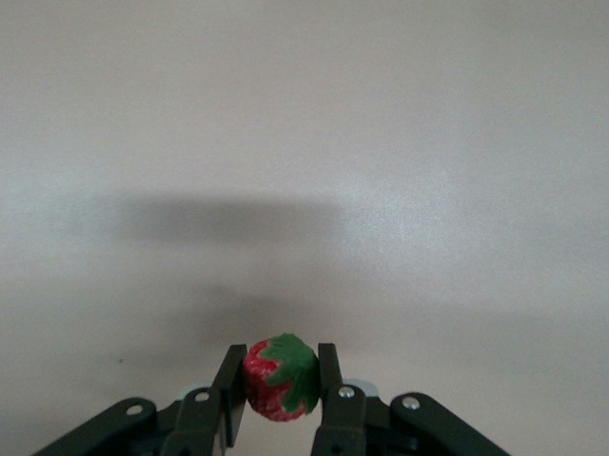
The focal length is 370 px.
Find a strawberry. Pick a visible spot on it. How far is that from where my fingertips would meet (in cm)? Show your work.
Where the fingertips would meet: pixel (282, 363), depth ≈ 16.4 cm
Strawberry: pixel (282, 378), depth ≈ 13.4 cm
Ahead = object depth − fingertip depth = 13.4 − 16.4 = -3.0 cm
Right of the fingertips ≈ 0.2 cm
Down from the fingertips ≈ -0.5 cm
Straight-line distance = √(ahead² + right² + down²) = √((-3.0)² + 0.2² + (-0.5)²) = 3.0 cm
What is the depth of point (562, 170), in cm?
25.0
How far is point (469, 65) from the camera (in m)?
0.252
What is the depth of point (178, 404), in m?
0.120
